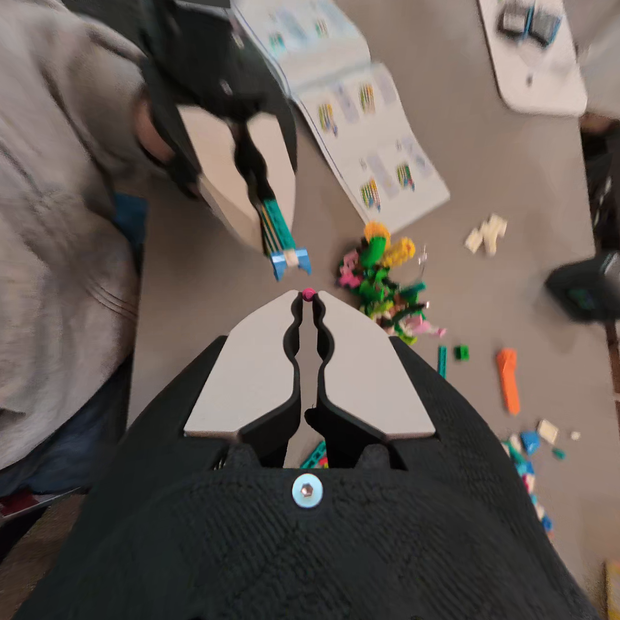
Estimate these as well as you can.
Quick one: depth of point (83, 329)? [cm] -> 25.7
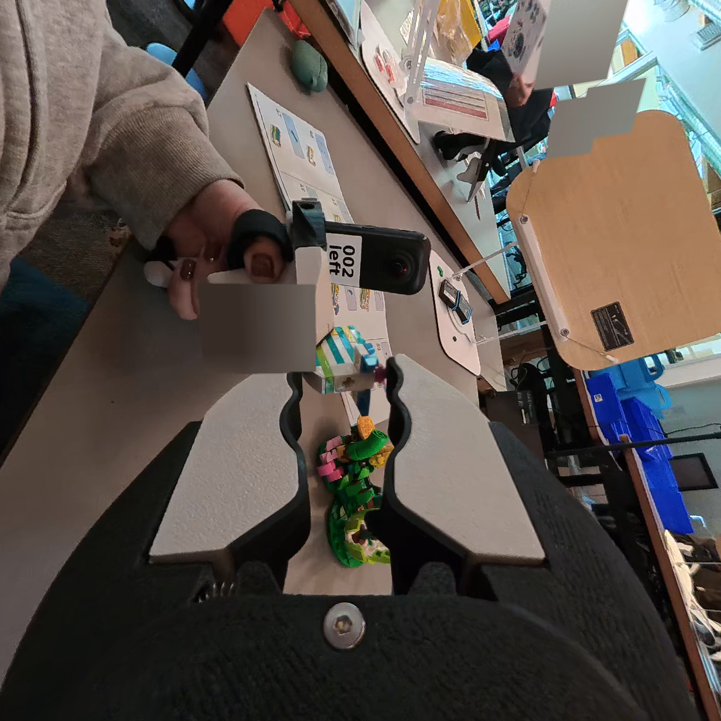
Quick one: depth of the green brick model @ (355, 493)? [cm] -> 28.9
